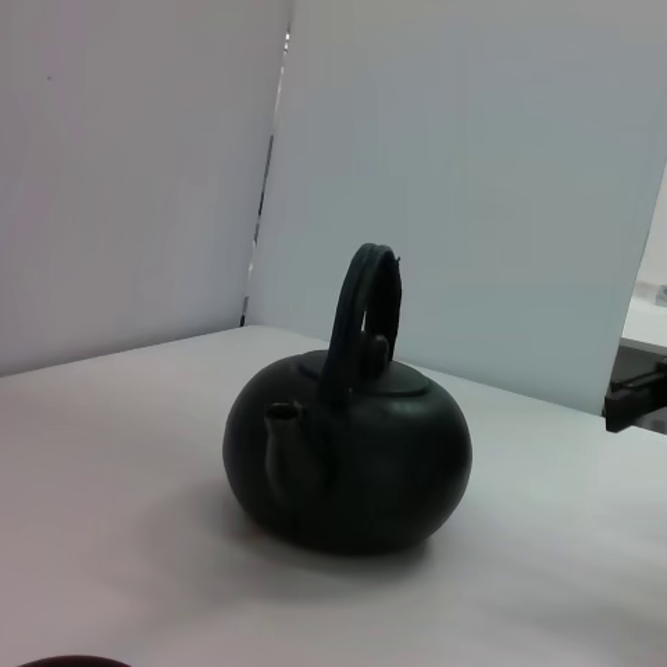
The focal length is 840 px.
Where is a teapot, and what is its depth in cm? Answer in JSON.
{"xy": [352, 445], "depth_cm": 40.4}
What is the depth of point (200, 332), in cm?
84.9
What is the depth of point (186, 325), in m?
0.82
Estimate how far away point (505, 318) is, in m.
0.85
